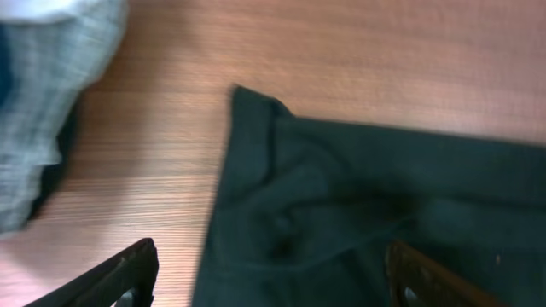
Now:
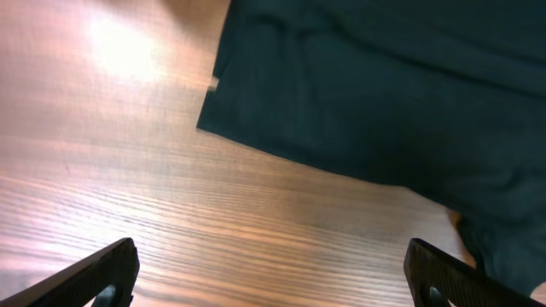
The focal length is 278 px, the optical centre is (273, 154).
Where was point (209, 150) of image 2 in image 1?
out of view
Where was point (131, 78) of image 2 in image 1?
out of view
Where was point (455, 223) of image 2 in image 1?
out of view
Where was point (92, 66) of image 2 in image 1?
out of view
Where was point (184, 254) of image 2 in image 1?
out of view
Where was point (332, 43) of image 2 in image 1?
[245, 260]
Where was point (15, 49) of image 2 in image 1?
out of view
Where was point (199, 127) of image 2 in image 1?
out of view
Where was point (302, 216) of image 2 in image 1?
out of view
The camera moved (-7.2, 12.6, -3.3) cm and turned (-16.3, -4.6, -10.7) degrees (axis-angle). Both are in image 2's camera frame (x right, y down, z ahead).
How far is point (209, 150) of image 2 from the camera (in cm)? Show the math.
In image 1: out of view, so can't triangulate
Estimated depth ≈ 28.6 cm
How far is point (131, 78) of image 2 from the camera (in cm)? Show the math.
In image 1: out of view, so can't triangulate
Estimated depth ≈ 26.4 cm
